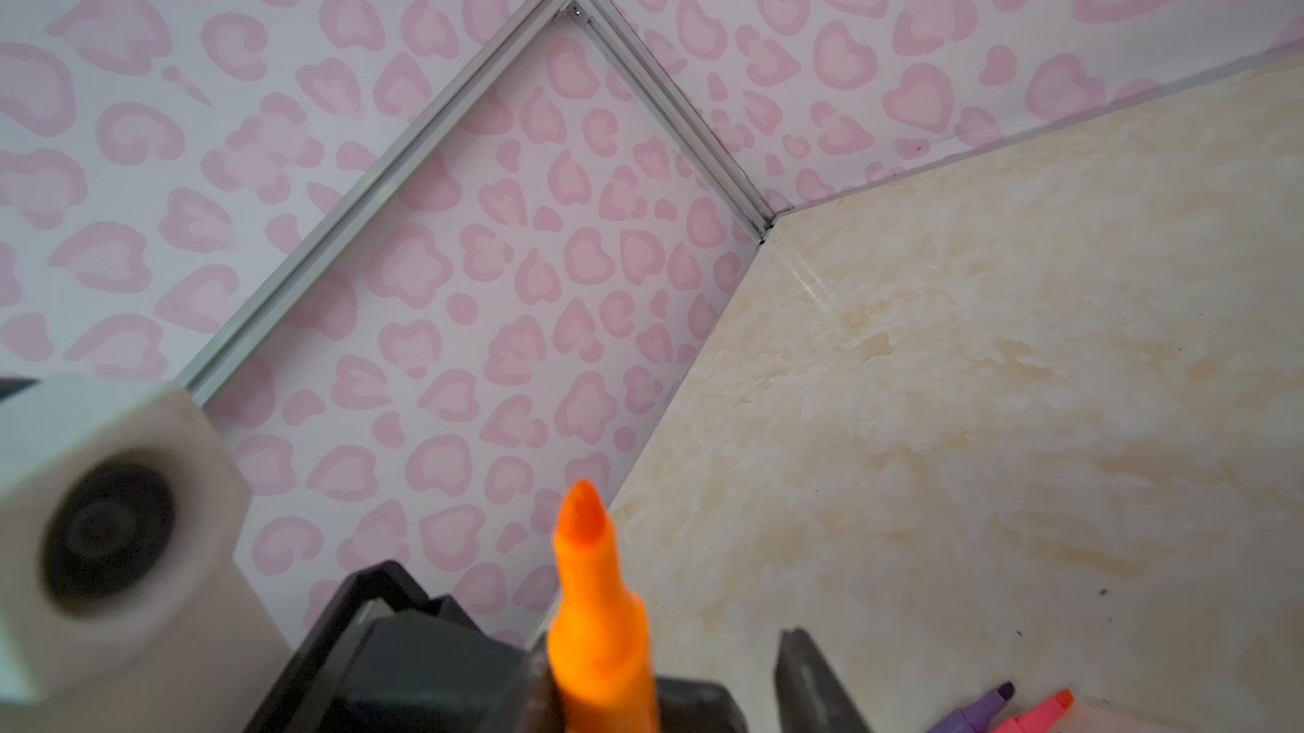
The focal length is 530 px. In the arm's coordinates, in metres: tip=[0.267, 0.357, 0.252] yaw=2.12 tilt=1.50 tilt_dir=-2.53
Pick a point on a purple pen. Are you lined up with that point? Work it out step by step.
Purple pen: pixel (962, 726)
Spot straight below the gripper: (700, 684)
Offset right in the image ≈ -0.023 m (measured in the arm's xy plane; from this camera angle, the point appears right of the landing spot)
Offset up in the image ≈ 0.072 m (measured in the arm's xy plane; from this camera angle, the point appears below the landing spot)
Image right, in the arm's axes = (cos(yaw), sin(yaw)) = (cos(2.12), sin(2.12)) = (-0.522, 0.853)
Image up, in the arm's axes = (-sin(yaw), cos(yaw)) = (-0.853, -0.522)
Move = offset right × image right + offset up × image up = -0.023 × (-0.522, 0.853) + 0.072 × (-0.853, -0.522) = (-0.049, -0.057) m
Goal = tip + move = (0.267, 0.357) + (-0.049, -0.057) = (0.218, 0.300) m
Distance to move = √((-0.049)² + (-0.057)²) = 0.075 m
Lined up (within 0.02 m)? 0.075 ≥ 0.02, so no
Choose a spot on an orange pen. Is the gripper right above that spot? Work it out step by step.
Orange pen: pixel (597, 634)
Spot straight below the gripper: (700, 684)
Offset right in the image ≈ 0.012 m (measured in the arm's xy plane; from this camera angle, the point appears left of the landing spot)
Offset up in the image ≈ -0.012 m (measured in the arm's xy plane; from this camera angle, the point appears above the landing spot)
Image right, in the arm's axes = (cos(yaw), sin(yaw)) = (cos(2.12), sin(2.12)) = (-0.522, 0.853)
Image up, in the arm's axes = (-sin(yaw), cos(yaw)) = (-0.853, -0.522)
Move = offset right × image right + offset up × image up = 0.012 × (-0.522, 0.853) + (-0.012) × (-0.853, -0.522) = (0.004, 0.017) m
Goal = tip + move = (0.267, 0.357) + (0.004, 0.017) = (0.271, 0.374) m
Distance to move = √(0.004² + 0.017²) = 0.017 m
Lined up (within 0.02 m)? 0.017 < 0.02, so yes
